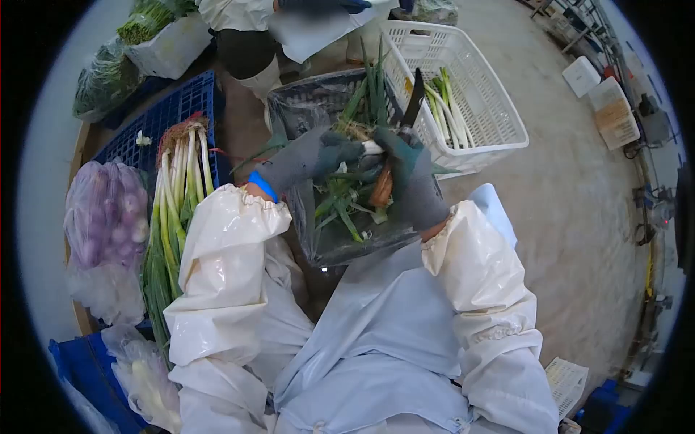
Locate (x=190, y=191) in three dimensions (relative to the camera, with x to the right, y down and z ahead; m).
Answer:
(-0.509, -0.087, 0.549)

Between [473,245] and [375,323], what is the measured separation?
0.226 meters

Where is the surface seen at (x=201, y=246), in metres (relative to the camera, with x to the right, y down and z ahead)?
(-0.167, 0.029, 0.200)

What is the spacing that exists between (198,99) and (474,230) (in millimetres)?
996

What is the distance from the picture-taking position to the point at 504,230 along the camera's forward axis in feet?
1.039

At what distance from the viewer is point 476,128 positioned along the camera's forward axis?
796 millimetres

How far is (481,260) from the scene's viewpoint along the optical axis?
25.5 centimetres

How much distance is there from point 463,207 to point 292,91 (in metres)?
0.531

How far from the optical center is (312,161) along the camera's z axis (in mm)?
268

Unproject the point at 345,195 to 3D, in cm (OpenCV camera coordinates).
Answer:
(-2.7, -7.4, 68.6)

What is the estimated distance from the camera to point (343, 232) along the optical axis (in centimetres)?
61.9

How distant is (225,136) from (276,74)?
385mm

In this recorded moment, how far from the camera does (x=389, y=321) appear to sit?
36.8 cm

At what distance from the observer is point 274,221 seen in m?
0.243

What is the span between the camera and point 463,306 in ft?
0.874

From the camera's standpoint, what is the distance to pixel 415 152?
28.1cm
